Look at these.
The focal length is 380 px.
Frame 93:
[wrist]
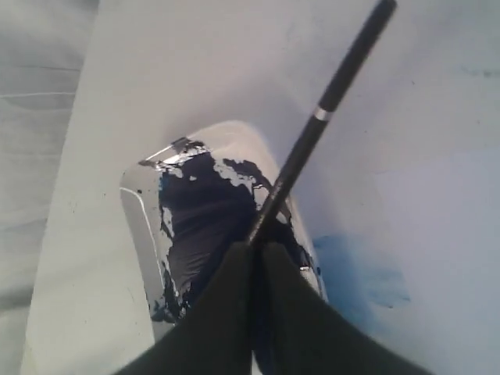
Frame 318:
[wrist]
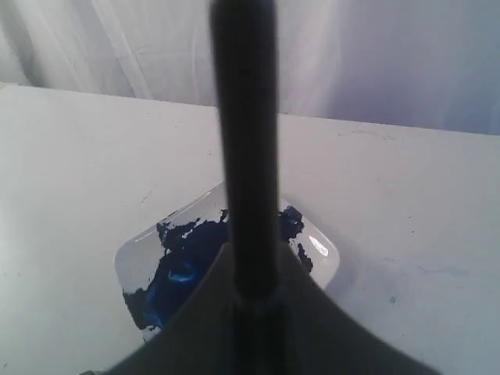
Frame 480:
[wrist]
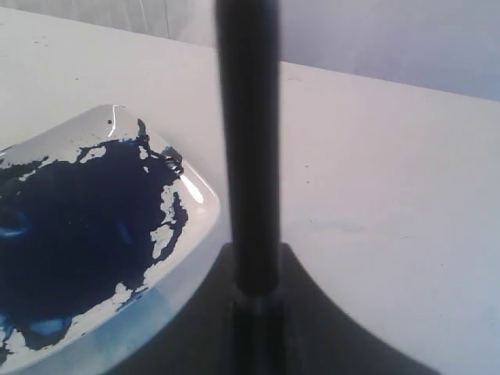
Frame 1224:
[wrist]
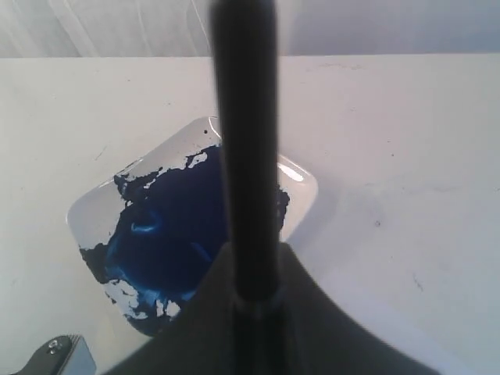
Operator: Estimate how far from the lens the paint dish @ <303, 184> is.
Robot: 0.443 m
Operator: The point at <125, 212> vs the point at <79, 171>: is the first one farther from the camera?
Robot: No
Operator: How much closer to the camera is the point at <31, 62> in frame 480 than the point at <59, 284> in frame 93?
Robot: 0.122 m
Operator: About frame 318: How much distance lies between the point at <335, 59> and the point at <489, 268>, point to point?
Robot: 0.410 m
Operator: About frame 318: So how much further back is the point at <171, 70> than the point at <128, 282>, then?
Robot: 0.421 m
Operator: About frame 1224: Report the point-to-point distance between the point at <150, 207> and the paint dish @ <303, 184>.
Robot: 0.187 m
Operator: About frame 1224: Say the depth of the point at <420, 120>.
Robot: 0.485 m
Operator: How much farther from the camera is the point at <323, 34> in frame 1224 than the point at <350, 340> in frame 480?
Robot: 0.599 m
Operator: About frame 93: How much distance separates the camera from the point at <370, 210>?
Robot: 0.216 m
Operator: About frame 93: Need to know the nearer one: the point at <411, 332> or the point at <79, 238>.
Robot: The point at <411, 332>
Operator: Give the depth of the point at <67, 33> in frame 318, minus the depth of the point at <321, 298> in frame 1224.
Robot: 0.959 m
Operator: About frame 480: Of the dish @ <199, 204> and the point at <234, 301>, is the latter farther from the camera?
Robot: No
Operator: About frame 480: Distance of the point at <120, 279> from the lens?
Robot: 0.330 m
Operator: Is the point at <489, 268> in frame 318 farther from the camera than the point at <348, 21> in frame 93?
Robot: Yes
